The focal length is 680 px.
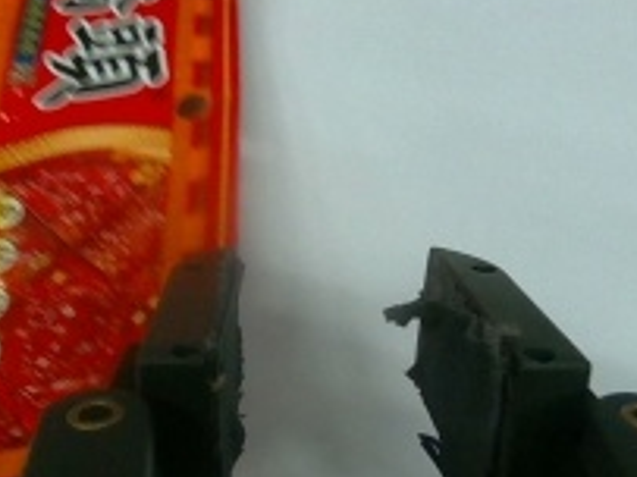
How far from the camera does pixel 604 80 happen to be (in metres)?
0.220

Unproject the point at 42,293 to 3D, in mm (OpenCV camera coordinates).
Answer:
(-58, 11, 138)

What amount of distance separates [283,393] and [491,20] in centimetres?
14.3

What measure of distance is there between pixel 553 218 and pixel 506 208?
0.042 feet

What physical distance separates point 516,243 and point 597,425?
4.55 inches

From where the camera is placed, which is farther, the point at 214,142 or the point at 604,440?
the point at 214,142

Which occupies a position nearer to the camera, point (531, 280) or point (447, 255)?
point (447, 255)

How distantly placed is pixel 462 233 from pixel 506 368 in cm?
10.8

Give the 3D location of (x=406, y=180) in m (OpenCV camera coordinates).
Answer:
(0.023, -0.015, 0.189)

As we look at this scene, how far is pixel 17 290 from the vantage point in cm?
13.8

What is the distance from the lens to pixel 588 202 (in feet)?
0.634

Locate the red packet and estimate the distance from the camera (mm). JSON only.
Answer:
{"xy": [54, 183], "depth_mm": 153}

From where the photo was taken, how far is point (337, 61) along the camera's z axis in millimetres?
209

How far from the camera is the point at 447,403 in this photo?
0.306 feet

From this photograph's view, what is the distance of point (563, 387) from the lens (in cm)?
7.5

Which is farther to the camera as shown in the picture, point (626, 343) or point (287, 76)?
point (287, 76)

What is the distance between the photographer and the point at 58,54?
0.177 m

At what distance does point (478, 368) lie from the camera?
8.4cm
